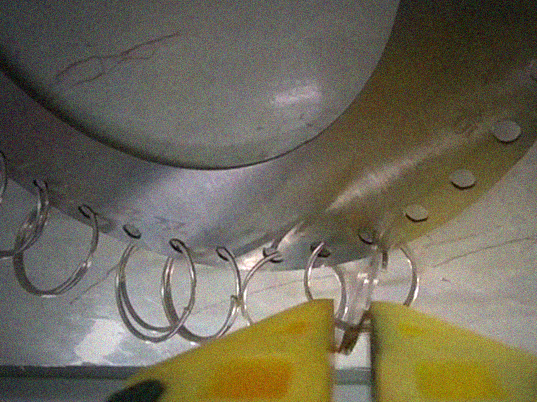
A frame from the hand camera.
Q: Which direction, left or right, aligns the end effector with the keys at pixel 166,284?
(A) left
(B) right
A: (A) left
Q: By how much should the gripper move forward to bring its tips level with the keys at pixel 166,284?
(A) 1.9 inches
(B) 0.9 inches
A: (B) 0.9 inches
